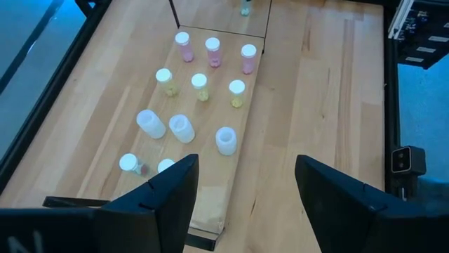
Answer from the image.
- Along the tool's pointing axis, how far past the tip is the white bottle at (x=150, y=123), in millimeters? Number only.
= 256
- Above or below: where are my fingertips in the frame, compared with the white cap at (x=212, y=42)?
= Below.
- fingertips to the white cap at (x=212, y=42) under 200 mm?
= No.
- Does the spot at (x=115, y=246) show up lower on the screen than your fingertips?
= Yes.
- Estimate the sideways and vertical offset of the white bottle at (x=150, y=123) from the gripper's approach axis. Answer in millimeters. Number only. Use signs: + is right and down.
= (-136, 64)
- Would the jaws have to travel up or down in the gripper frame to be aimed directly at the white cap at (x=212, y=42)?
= up
